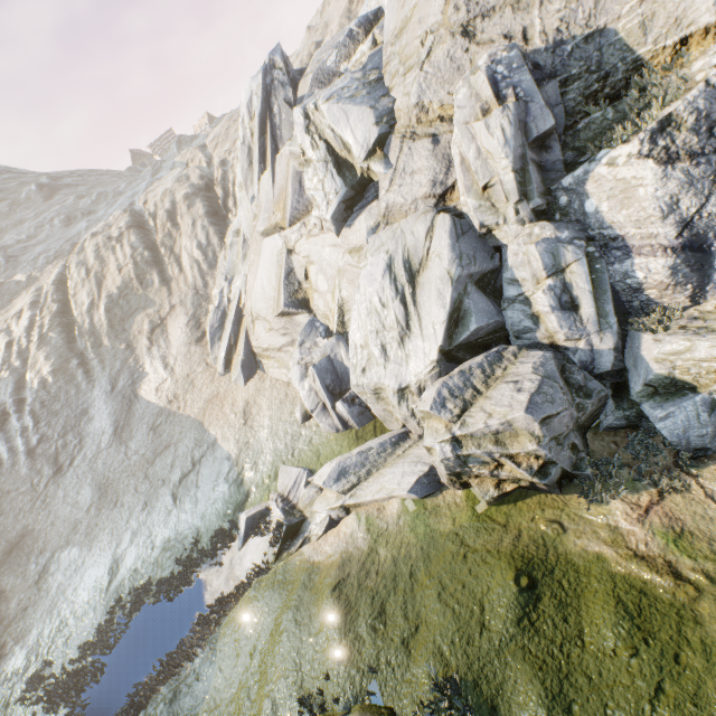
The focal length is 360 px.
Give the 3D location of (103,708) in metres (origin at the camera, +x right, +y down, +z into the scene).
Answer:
(-8.36, 11.53, 11.77)

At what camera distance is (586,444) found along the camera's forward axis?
8047 millimetres

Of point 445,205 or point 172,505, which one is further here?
point 172,505

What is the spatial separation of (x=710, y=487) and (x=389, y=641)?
6491mm

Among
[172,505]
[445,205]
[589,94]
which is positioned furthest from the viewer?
[172,505]

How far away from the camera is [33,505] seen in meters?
21.0

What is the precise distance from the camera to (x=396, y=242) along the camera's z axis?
11.9 meters

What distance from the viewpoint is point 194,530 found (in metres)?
15.1

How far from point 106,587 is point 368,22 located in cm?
2631

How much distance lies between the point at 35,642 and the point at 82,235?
4425 centimetres

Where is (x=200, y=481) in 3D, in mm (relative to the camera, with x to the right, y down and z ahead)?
(-7430, 5843, 16922)

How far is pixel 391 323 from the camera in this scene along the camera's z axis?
36.0 feet

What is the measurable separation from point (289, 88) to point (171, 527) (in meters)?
21.1

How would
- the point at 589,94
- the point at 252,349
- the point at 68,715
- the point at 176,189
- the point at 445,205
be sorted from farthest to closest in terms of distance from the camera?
the point at 176,189, the point at 252,349, the point at 68,715, the point at 445,205, the point at 589,94

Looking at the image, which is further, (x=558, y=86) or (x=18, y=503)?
(x=18, y=503)

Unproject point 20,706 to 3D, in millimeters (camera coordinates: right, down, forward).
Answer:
(-12727, 13149, 13508)

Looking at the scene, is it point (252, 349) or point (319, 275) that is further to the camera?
point (252, 349)

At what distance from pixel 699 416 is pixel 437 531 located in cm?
564

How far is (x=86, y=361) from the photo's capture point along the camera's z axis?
2723 cm

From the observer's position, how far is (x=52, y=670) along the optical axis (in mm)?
13945

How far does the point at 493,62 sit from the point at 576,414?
8.37 m

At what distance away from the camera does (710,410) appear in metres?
6.32

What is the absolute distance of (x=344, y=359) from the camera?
1417 cm
